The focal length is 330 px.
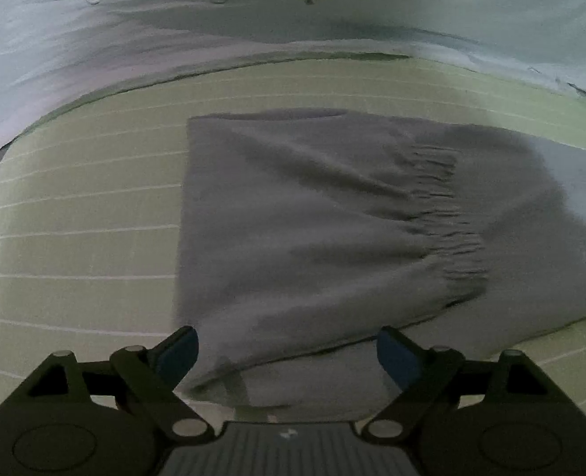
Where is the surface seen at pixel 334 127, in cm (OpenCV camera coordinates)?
(3.3, -8.9, 25.6)

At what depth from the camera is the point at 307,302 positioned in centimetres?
20.1

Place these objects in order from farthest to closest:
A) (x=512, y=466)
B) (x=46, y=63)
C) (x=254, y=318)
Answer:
1. (x=46, y=63)
2. (x=254, y=318)
3. (x=512, y=466)

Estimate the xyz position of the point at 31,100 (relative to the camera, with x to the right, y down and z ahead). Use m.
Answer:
(-0.395, -0.211, 0.351)

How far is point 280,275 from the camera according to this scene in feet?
0.70

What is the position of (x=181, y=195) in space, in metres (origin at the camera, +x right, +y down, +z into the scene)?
(-0.097, -0.037, 0.275)

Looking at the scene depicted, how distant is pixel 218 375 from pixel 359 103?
1.023 ft

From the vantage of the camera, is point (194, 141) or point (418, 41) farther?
point (418, 41)

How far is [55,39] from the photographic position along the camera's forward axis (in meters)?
0.32

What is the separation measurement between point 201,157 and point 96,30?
0.31 metres

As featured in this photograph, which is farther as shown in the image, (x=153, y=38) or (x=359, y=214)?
(x=153, y=38)

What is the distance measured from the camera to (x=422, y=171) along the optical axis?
9.30 inches

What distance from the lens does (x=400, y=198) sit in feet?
0.75

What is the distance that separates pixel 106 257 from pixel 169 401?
21.4cm

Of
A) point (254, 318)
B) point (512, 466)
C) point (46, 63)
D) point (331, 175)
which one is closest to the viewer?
point (512, 466)

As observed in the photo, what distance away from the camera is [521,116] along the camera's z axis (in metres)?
0.37

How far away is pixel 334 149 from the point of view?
0.25m

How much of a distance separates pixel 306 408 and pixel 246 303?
0.08 meters

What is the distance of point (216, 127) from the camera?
289 mm

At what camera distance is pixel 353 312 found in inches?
7.78

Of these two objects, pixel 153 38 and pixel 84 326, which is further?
pixel 153 38

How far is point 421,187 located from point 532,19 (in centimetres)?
47.0

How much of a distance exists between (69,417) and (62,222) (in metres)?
0.28
